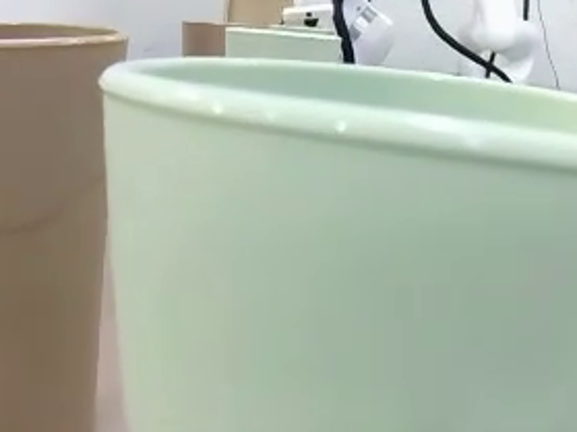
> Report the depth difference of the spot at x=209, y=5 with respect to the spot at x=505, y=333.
349.9cm
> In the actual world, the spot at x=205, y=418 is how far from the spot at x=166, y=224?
1.8cm
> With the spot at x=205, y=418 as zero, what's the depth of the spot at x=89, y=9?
305.8cm
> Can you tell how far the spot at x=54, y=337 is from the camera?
23.8cm
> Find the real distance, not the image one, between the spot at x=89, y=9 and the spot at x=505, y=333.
331.9cm
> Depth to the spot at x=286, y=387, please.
6.0cm
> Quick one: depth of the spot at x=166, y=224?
6.1cm
